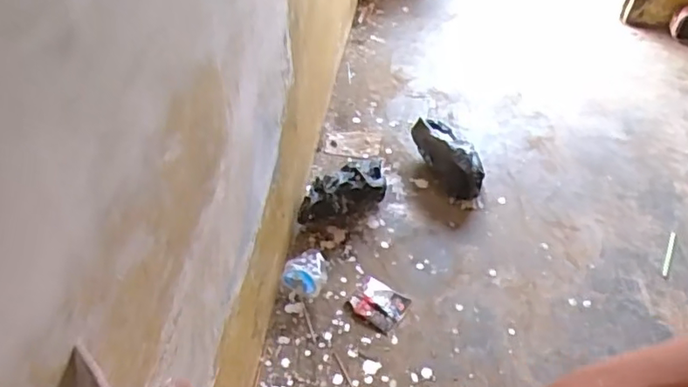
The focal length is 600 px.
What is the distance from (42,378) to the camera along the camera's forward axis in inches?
13.12

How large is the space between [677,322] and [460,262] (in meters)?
0.41

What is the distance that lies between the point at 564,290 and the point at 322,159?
552mm

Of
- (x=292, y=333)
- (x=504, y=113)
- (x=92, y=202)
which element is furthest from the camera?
(x=504, y=113)

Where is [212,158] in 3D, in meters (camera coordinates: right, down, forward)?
(-0.130, -0.035, 0.594)

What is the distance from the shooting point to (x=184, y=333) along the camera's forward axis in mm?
579

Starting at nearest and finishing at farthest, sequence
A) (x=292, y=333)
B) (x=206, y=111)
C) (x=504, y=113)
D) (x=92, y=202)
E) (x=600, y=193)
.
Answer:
(x=92, y=202) < (x=206, y=111) < (x=292, y=333) < (x=600, y=193) < (x=504, y=113)

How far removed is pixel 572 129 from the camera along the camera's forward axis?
1435mm

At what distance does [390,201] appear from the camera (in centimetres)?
123.6

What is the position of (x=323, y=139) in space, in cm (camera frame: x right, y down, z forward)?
(-4.6, -12.2, 134.5)

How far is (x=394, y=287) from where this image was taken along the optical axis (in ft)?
3.52

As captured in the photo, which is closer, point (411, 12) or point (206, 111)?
point (206, 111)

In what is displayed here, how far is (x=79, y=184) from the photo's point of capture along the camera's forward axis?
346 mm

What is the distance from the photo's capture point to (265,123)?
0.81 metres

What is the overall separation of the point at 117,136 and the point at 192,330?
271 millimetres

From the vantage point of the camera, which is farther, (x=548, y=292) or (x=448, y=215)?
(x=448, y=215)

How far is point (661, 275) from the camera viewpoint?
112.1cm

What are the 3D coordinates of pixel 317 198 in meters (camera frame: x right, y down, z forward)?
(-0.049, 0.009, 1.104)

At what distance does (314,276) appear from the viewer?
3.414 ft

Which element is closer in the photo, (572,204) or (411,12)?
(572,204)

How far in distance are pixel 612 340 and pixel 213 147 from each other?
82.3 cm

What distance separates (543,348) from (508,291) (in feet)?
0.37

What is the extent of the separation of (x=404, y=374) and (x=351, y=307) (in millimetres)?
151
